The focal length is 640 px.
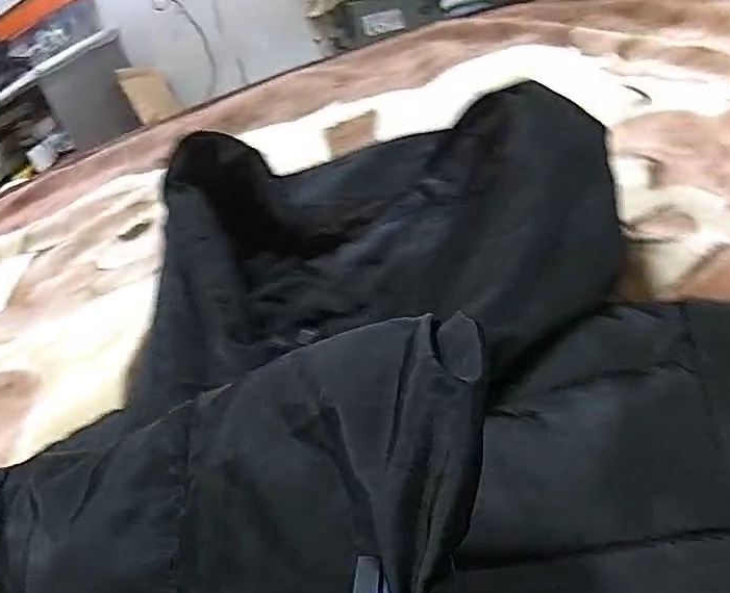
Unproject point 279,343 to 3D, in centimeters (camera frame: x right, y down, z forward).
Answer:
(-4.3, 2.3, 32.0)

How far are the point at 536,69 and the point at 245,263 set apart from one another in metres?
0.443

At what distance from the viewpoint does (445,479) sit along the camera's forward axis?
126mm

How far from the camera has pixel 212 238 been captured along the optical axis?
376 mm

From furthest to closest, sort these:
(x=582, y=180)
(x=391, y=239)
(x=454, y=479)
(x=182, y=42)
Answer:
(x=182, y=42), (x=391, y=239), (x=582, y=180), (x=454, y=479)

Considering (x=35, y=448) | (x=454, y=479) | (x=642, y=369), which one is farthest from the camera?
(x=35, y=448)

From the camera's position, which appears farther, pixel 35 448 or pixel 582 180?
pixel 35 448

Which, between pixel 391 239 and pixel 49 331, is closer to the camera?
pixel 391 239

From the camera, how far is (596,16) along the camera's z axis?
760mm

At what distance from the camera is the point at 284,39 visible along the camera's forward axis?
70.06 inches

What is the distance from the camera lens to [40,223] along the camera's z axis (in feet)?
2.946

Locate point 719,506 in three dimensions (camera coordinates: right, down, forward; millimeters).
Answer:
(123, 68, 189)

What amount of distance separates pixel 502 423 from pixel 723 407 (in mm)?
88

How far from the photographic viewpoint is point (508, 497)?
0.221 m

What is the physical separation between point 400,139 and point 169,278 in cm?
22.1

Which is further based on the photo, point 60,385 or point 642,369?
point 60,385

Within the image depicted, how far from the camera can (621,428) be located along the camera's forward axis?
8.82 inches

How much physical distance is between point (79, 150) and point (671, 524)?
1.674m

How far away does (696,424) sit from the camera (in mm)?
214

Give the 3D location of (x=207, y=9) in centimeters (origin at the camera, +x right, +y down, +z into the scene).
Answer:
(-46.3, -86.7, 174.7)

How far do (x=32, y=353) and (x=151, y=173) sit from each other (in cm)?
39.0

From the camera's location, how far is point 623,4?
77.0 cm

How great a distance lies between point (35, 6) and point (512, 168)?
6.004 feet
